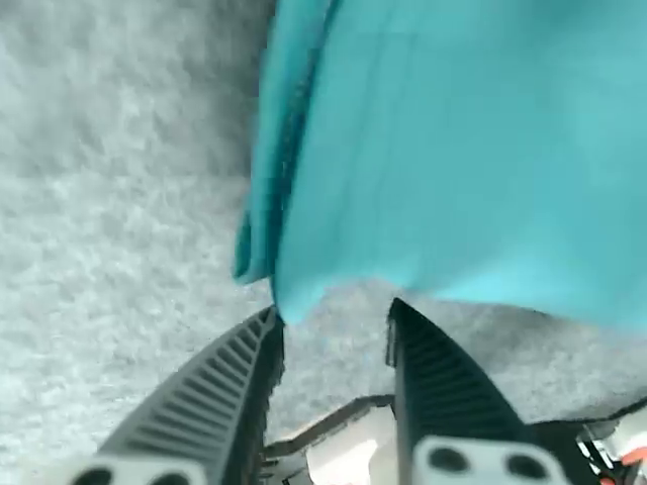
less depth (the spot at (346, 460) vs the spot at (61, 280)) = spot at (61, 280)
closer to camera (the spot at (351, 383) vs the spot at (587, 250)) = spot at (587, 250)
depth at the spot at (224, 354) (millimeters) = 104
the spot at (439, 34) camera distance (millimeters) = 102
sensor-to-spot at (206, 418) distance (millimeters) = 85
